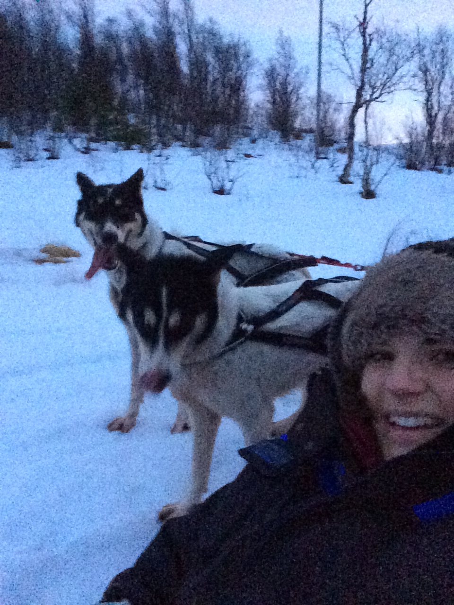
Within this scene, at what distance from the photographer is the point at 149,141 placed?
10180mm

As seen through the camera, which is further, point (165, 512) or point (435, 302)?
point (165, 512)

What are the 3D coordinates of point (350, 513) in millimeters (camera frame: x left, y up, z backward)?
(-223, -380, -810)

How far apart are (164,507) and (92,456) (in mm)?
559

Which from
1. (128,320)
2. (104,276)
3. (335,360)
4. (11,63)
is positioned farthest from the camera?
(11,63)

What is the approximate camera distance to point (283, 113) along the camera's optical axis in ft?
43.2

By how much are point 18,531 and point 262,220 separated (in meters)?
5.77

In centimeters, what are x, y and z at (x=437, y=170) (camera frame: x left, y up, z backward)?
(-507, 319, -1081)

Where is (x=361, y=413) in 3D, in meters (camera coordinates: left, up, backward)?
(-0.27, -0.22, -0.91)

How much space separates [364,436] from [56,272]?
441 cm

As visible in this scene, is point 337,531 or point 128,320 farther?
point 128,320

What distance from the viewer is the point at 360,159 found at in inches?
455

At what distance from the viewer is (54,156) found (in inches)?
339

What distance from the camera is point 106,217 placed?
6.08ft

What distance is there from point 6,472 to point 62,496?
323 millimetres

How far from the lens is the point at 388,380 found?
81 centimetres

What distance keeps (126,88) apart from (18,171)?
6.10 meters

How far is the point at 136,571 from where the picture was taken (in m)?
1.06

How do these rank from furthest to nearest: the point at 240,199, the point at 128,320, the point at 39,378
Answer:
the point at 240,199, the point at 39,378, the point at 128,320

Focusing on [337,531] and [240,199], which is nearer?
[337,531]

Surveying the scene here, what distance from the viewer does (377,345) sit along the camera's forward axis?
845 mm

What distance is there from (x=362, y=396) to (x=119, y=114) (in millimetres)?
10734

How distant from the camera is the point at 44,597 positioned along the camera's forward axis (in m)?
1.46
